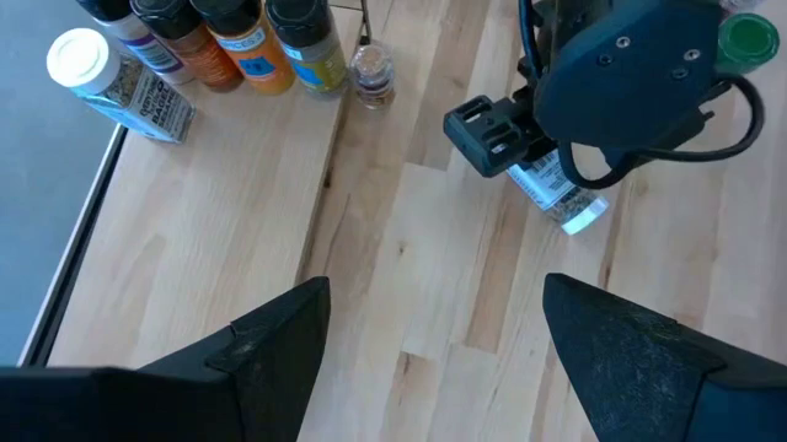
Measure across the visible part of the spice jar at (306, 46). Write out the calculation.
True size ≈ 4.0 cm
Opposite edges: (287, 54), (336, 35)
Apparent size = sqrt((336 - 287)^2 + (54 - 35)^2) = 53 px
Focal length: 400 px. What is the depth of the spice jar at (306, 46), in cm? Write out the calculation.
Depth = focal length * true size / apparent size = 400 * 4.0 / 53 = 30.2 cm
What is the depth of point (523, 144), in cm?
25.9
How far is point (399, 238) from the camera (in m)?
0.393
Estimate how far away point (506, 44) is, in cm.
42.8
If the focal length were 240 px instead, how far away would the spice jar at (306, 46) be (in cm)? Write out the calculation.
Depth = focal length * true size / apparent size = 240 * 4.0 / 53 = 18.1 cm
